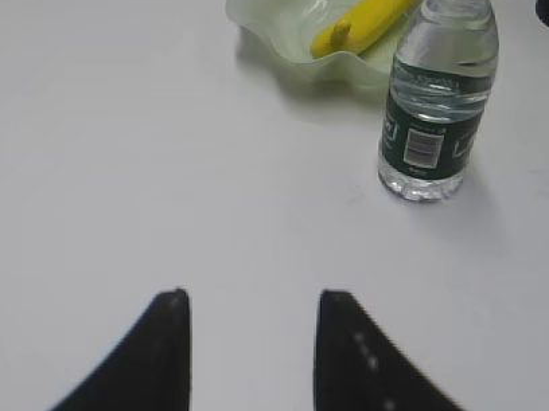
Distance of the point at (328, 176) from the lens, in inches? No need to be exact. 18 inches
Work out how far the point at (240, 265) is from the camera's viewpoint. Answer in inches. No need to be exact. 17 inches
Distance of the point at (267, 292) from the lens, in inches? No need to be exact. 16 inches
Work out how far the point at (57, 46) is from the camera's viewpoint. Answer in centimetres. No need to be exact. 57 centimetres
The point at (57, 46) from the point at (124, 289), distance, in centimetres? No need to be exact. 27 centimetres
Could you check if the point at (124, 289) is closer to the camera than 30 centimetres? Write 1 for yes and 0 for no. 0
